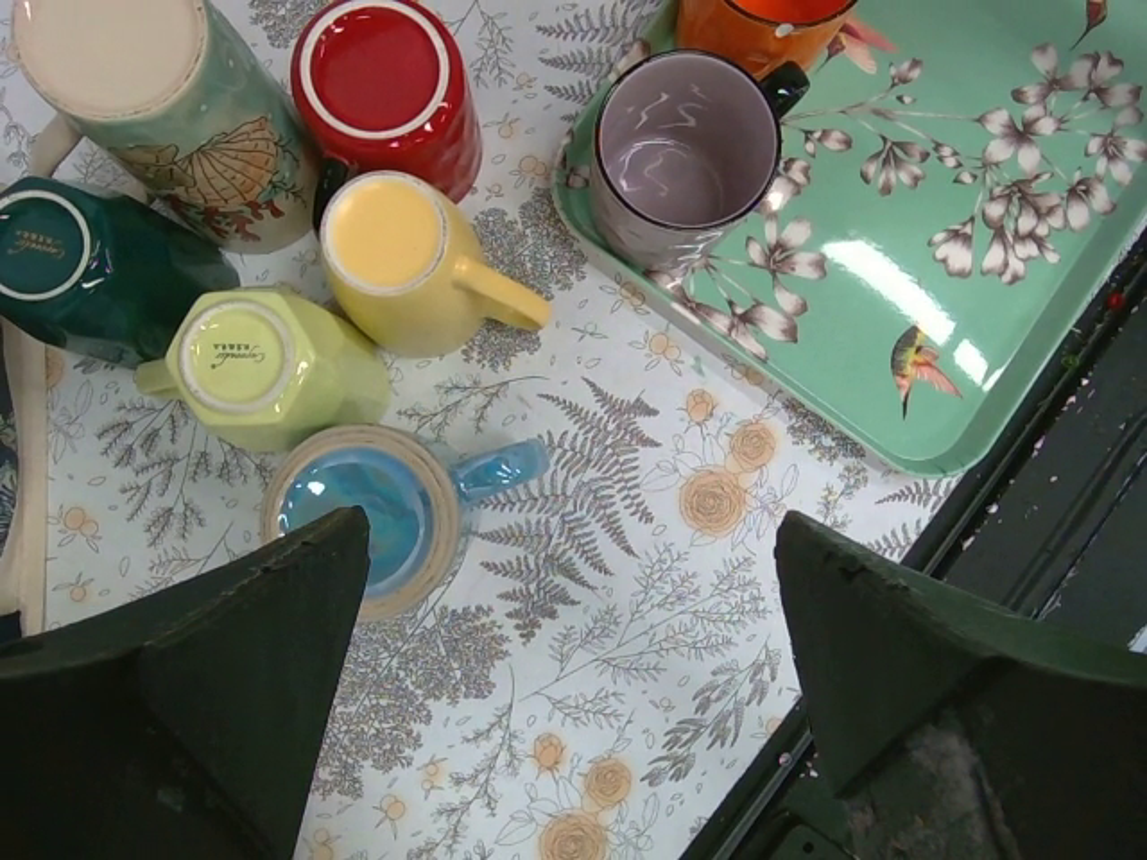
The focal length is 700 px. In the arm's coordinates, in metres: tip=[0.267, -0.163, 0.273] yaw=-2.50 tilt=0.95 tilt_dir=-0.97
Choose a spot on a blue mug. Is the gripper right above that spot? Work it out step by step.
Blue mug: at (405, 522)
Spot straight below the gripper: (546, 505)
Gap right in the picture ≈ -0.060 m
Gap up in the picture ≈ -0.005 m
Picture right, in the arm's axes = (cos(yaw), sin(yaw)) = (cos(-2.50), sin(-2.50)) = (-0.801, -0.598)
Picture up, in the arm's axes = (-sin(yaw), cos(yaw)) = (0.598, -0.801)
Move = gap right * picture right + gap up * picture up = -0.060 * (-0.801, -0.598) + (-0.005) * (0.598, -0.801) = (0.045, 0.040) m
Target = tip + move = (0.267, -0.163) + (0.045, 0.040) = (0.312, -0.123) m
Length of the move = sqrt(0.045^2 + 0.040^2) = 0.060 m
Lined up (within 0.02 m)? 0.060 >= 0.02, so no
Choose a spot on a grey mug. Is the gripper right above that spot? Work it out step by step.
Grey mug: at (672, 153)
Spot straight below the gripper: (546, 505)
Gap right in the picture ≈ 0.070 m
Gap up in the picture ≈ 0.206 m
Picture right, in the arm's axes = (cos(yaw), sin(yaw)) = (cos(-2.50), sin(-2.50)) = (-0.801, -0.598)
Picture up, in the arm's axes = (-sin(yaw), cos(yaw)) = (0.598, -0.801)
Move = gap right * picture right + gap up * picture up = 0.070 * (-0.801, -0.598) + 0.206 * (0.598, -0.801) = (0.067, -0.207) m
Target = tip + move = (0.267, -0.163) + (0.067, -0.207) = (0.334, -0.370) m
Length of the move = sqrt(0.067^2 + (-0.207)^2) = 0.218 m
Lined up (within 0.02 m)? 0.218 >= 0.02, so no
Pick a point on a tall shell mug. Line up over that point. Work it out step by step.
Tall shell mug: at (135, 79)
Spot straight below the gripper: (546, 505)
Gap right in the picture ≈ -0.165 m
Gap up in the picture ≈ 0.165 m
Picture right, in the arm's axes = (cos(yaw), sin(yaw)) = (cos(-2.50), sin(-2.50)) = (-0.801, -0.598)
Picture up, in the arm's axes = (-sin(yaw), cos(yaw)) = (0.598, -0.801)
Move = gap right * picture right + gap up * picture up = -0.165 * (-0.801, -0.598) + 0.165 * (0.598, -0.801) = (0.231, -0.033) m
Target = tip + move = (0.267, -0.163) + (0.231, -0.033) = (0.498, -0.196) m
Length of the move = sqrt(0.231^2 + (-0.033)^2) = 0.233 m
Lined up already (within 0.02 m)? 0.233 >= 0.02, so no
